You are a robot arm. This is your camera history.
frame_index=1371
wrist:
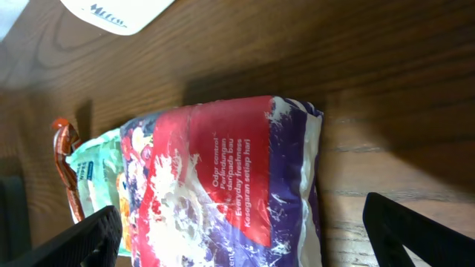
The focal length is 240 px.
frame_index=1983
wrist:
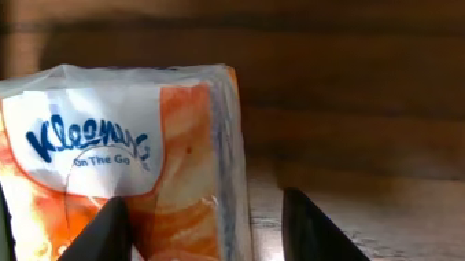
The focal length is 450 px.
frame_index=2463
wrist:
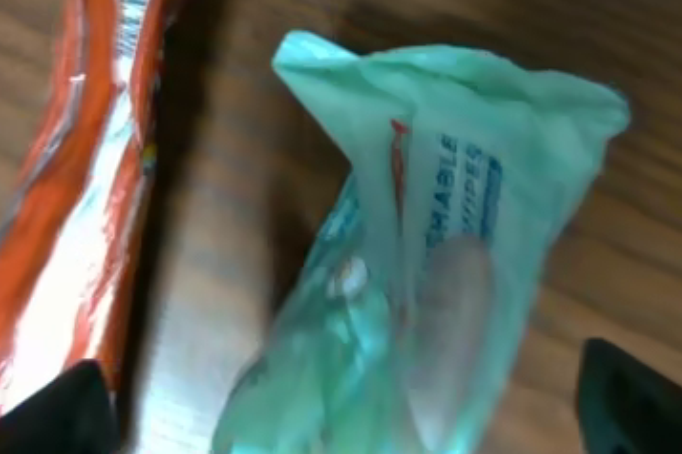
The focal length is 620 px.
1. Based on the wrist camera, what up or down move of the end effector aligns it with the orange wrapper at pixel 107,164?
Approximately 20mm up.
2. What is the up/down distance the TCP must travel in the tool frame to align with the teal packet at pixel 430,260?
Shift 8mm up to line up.
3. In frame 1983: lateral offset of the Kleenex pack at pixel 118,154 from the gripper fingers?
It's 14mm left.
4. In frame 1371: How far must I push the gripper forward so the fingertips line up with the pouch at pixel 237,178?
16mm from the fingertips.
